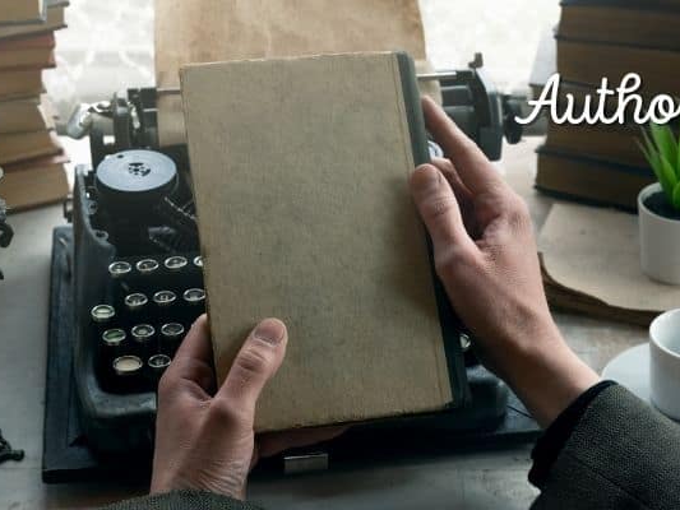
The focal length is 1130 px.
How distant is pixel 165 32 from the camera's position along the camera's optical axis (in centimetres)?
109

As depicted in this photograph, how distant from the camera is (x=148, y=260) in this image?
40.1 inches

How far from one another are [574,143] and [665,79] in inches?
4.9

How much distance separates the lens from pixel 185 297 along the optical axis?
1.00 meters

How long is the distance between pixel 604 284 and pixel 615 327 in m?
0.05

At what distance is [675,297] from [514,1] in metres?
0.61

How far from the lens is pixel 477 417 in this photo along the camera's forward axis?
3.10ft

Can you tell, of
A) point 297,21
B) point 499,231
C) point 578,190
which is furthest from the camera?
point 578,190

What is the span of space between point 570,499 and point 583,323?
386 millimetres

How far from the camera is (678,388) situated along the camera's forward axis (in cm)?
96

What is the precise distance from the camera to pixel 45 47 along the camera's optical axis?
120cm

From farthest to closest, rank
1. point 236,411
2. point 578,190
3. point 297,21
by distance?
point 578,190 > point 297,21 > point 236,411

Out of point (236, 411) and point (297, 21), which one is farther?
point (297, 21)

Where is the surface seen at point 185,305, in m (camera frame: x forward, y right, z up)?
(1.00, -0.14, -0.04)

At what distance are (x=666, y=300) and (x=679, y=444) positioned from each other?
0.38 metres

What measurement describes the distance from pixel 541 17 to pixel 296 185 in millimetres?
882

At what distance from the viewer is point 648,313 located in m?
1.12

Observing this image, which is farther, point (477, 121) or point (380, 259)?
point (477, 121)

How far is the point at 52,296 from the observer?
1.15m

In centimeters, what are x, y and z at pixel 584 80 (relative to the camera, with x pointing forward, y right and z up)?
(126, 27, 19)

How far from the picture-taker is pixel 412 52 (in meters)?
1.13

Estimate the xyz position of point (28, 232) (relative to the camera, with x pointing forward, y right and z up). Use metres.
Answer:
(1.27, -0.35, 0.03)
